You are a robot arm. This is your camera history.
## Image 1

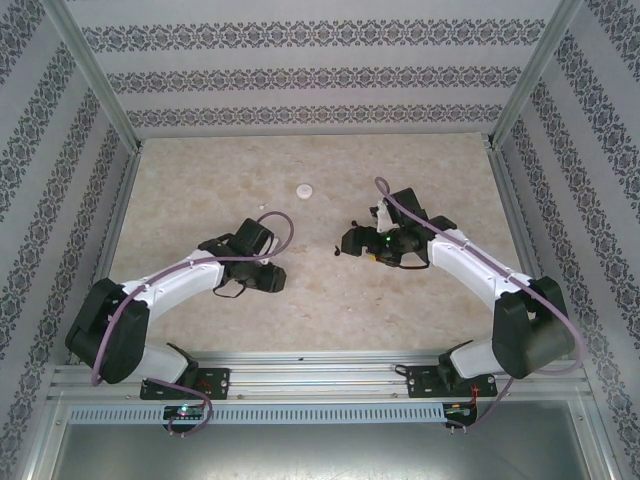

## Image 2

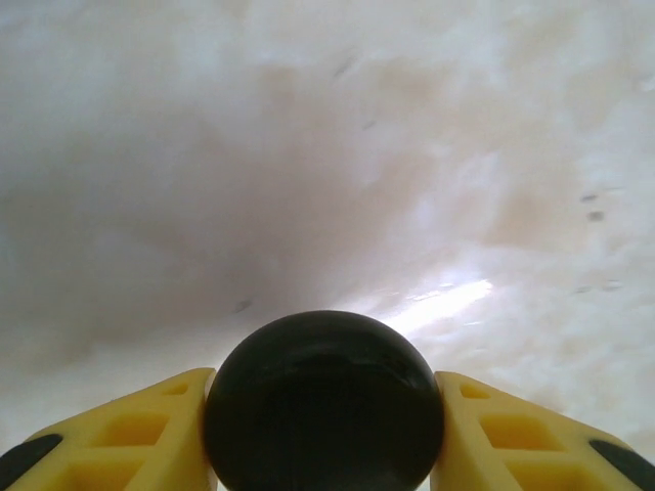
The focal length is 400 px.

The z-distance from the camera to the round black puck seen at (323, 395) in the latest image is 7.4cm.
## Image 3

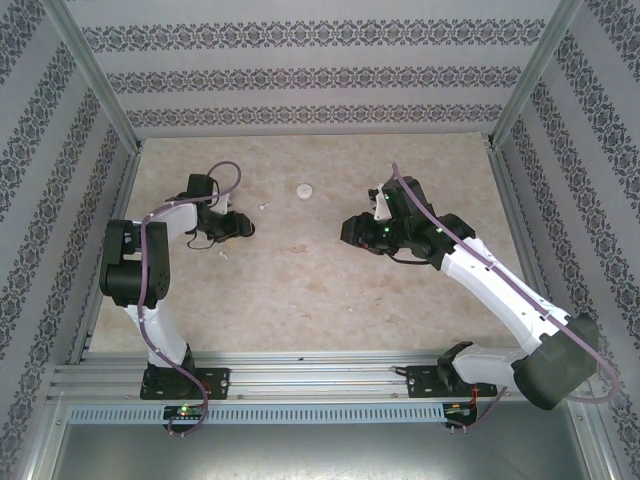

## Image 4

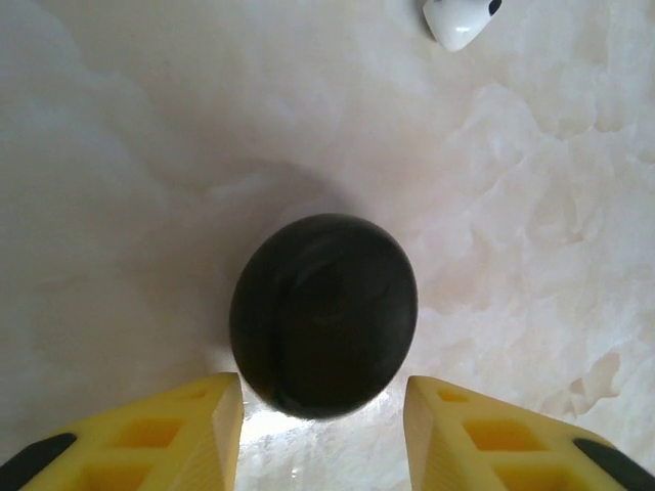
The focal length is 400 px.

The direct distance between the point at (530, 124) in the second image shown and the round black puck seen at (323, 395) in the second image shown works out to 12.9cm.
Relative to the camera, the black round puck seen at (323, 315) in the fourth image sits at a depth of 8.5cm.
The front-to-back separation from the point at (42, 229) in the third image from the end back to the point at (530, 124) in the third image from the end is 3.3cm.
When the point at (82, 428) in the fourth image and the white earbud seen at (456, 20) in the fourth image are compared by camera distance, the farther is the white earbud seen at (456, 20) in the fourth image.
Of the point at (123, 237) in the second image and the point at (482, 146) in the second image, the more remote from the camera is the point at (482, 146) in the second image.
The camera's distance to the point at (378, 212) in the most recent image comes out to 11.4cm.
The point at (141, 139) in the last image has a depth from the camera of 8.4cm.
